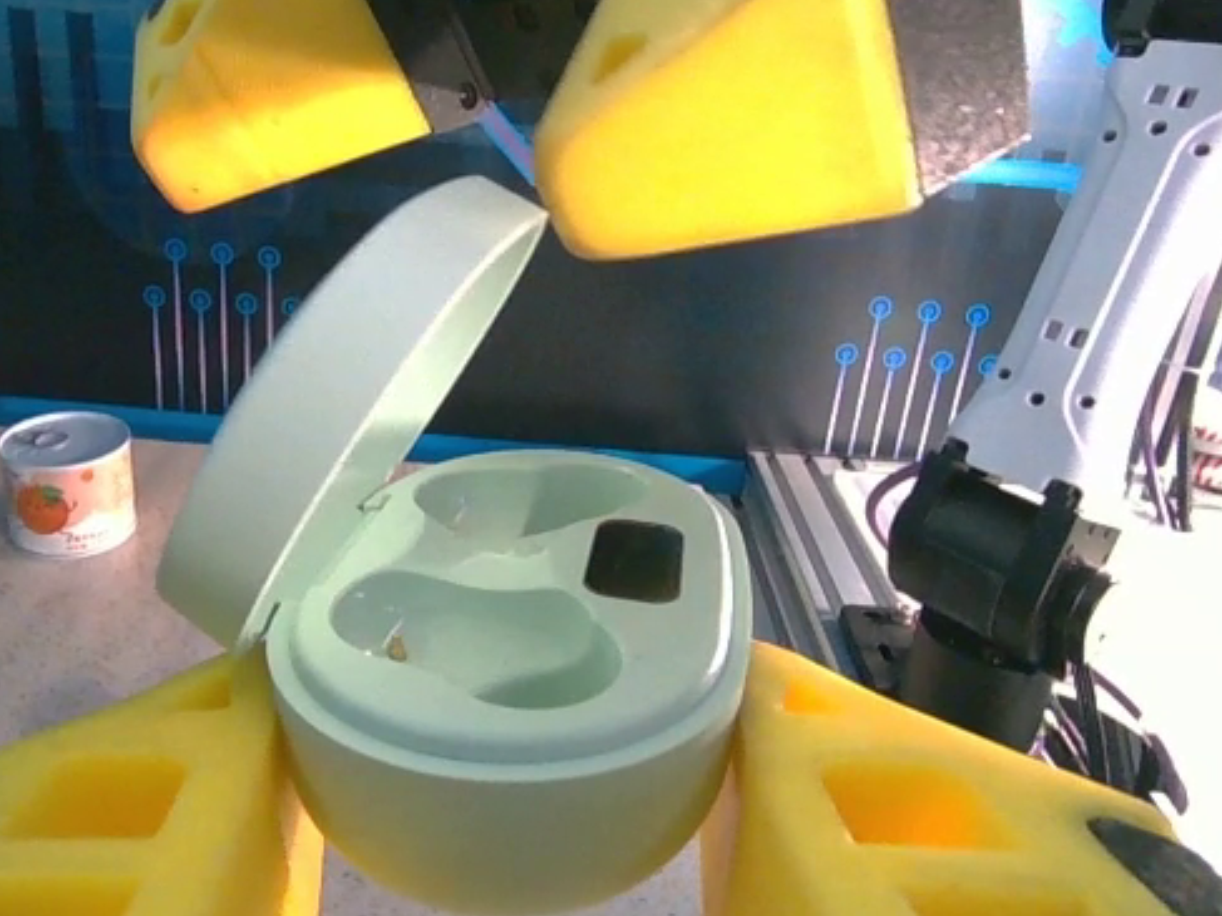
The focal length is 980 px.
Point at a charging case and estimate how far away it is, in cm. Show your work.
Pixel: (508, 636)
Edge pixels: (296, 320), (661, 864)
Span in pixels = √((661 - 296)² + (864 - 320)²) = 655 px
Real span ≈ 5.3 cm
Depth = focal length × real span / span in pixels = 980 × 5.3 / 655 = 7.9 cm
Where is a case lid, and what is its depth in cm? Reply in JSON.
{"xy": [352, 380], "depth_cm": 7.8}
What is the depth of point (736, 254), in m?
0.72
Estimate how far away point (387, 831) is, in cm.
7.4
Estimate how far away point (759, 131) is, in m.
0.10
